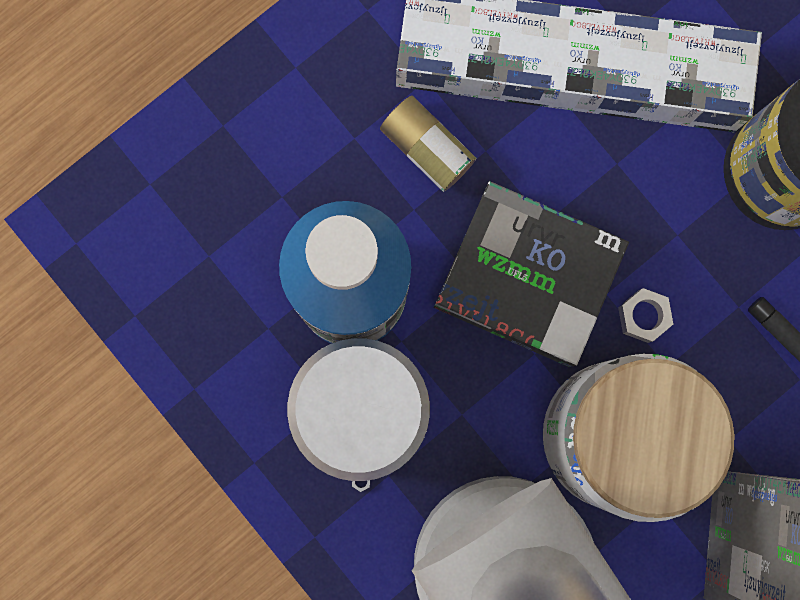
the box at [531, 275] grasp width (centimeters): 8
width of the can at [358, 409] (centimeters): 7
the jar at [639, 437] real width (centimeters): 8
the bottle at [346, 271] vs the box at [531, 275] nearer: bottle
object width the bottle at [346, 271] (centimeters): 6
